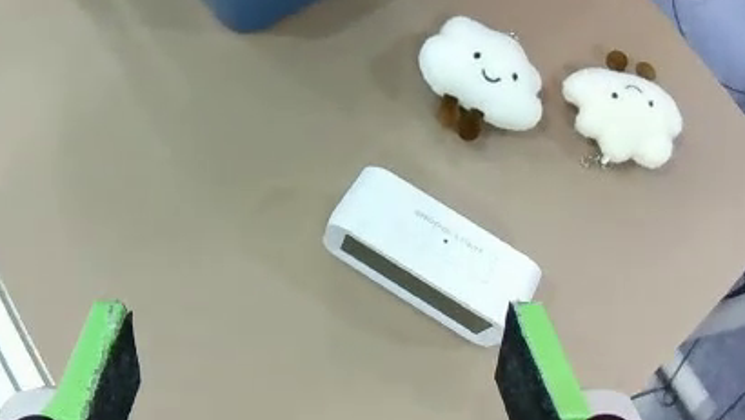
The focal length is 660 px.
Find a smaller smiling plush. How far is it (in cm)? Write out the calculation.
Pixel: (475, 66)
Opposite edges: (458, 18), (502, 127)
Apparent size = √((502 - 458)² + (127 - 18)²) = 118 px
Actual size ≈ 8.8 cm
Distance = focal length · actual size / apparent size = 660 · 8.8 / 118 = 49.2 cm
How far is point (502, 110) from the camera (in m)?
0.462
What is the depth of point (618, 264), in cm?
45.8
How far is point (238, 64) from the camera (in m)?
0.512
